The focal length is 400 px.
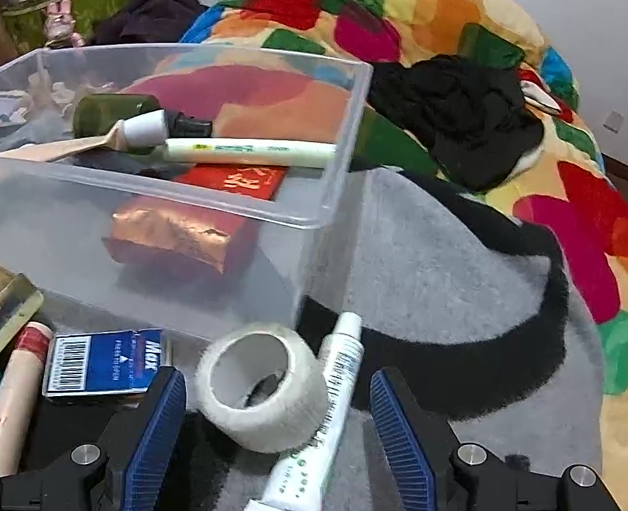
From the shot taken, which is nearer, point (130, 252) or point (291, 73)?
point (130, 252)

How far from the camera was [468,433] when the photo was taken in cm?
13.4

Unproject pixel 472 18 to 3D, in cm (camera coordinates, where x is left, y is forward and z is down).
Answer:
(-32.9, 65.7, -47.7)

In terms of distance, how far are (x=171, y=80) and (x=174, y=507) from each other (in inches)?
9.53

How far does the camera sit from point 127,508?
0.059m

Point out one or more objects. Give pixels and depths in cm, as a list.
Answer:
- white tape roll (260, 385): 13.1 cm
- blue card box (106, 363): 12.8 cm
- green bottle (108, 112): 22.5 cm
- beige tube (15, 391): 10.6 cm
- many-coloured quilt (592, 211): 44.7 cm
- grey mat (445, 302): 18.1 cm

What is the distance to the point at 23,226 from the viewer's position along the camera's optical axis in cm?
12.7

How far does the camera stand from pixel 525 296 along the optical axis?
18.3 cm

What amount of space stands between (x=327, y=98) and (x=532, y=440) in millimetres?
211

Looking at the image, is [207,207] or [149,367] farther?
[149,367]

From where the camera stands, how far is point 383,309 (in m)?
0.176

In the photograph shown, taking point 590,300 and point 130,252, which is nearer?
point 130,252

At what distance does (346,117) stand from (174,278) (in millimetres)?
87

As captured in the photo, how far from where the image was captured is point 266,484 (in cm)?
11.0

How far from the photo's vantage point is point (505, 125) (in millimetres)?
553

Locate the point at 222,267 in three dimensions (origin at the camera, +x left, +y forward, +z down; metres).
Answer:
(0.028, 0.119, 0.004)

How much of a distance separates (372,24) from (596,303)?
631 mm

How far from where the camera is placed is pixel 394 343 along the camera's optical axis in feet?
0.534
